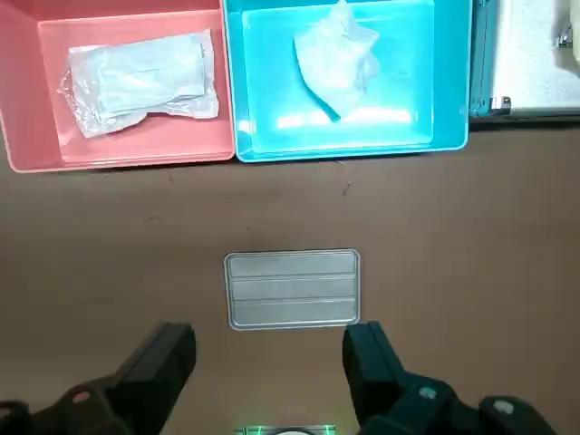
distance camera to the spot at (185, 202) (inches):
24
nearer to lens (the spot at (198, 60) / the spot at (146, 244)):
spot at (198, 60)
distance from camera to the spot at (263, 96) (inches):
22
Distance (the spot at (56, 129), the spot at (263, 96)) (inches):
14
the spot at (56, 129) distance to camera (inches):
23
